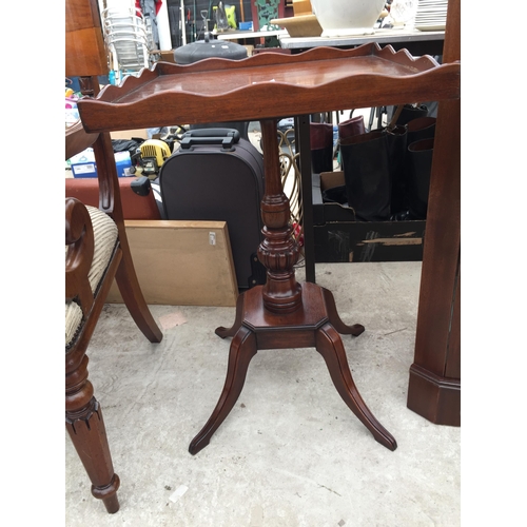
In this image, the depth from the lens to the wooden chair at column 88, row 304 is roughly 1.26m.
